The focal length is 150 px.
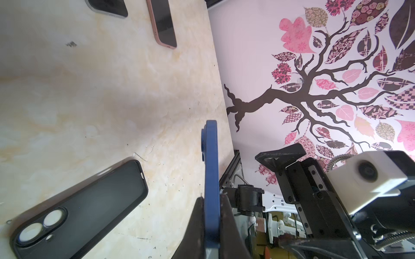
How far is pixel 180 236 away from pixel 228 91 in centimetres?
61.9

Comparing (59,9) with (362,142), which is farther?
(362,142)

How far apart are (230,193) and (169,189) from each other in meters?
0.261

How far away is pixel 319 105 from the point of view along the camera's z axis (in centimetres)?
62.4

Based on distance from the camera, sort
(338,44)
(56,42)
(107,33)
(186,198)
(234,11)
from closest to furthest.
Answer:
(56,42) → (107,33) → (186,198) → (338,44) → (234,11)

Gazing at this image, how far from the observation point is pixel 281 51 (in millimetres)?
638

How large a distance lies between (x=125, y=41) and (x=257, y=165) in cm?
76.1

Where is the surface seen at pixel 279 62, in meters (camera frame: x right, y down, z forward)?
(0.311, -0.256, 0.651)

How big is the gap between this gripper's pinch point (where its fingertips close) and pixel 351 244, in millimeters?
178

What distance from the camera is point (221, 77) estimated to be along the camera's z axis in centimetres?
77.1

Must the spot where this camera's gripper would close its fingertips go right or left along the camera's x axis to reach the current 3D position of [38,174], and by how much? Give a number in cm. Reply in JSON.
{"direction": "left", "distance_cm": 19.4}

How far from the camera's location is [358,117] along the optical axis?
0.577 metres

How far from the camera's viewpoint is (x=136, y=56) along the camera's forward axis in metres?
0.295

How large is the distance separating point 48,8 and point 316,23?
77.3 cm

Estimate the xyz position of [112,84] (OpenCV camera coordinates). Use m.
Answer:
(-0.167, -0.061, 0.247)

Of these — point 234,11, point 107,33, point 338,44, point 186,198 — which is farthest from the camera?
point 234,11

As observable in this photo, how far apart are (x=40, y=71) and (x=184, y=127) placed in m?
0.281

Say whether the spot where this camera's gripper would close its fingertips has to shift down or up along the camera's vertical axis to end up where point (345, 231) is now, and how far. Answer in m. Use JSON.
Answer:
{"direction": "down", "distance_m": 0.065}

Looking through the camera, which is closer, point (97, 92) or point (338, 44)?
point (97, 92)

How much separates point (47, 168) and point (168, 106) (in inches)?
9.18

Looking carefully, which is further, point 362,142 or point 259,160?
point 362,142

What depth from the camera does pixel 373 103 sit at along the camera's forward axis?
1.801 ft

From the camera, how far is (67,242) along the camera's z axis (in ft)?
0.583

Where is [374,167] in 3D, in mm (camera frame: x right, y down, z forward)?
(172, 44, 151)

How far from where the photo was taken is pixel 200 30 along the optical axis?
56.7cm

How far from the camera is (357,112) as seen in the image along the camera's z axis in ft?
1.885

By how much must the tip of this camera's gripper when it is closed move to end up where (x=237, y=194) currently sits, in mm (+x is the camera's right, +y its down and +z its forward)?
(97, 180, 410)
